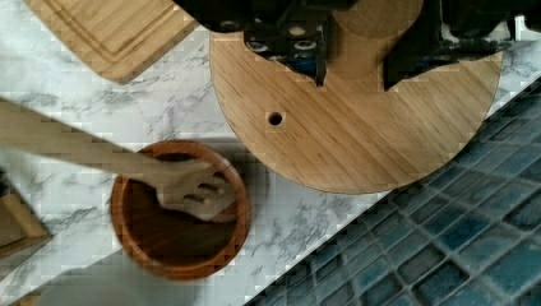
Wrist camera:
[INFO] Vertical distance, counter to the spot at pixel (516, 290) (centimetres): 20.6
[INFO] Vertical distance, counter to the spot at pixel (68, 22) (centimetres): 1.6
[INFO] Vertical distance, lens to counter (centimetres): 38.8
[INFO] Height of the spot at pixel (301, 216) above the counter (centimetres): 0.0
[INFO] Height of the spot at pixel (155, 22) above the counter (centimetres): 1.8
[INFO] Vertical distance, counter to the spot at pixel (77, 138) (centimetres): 20.9
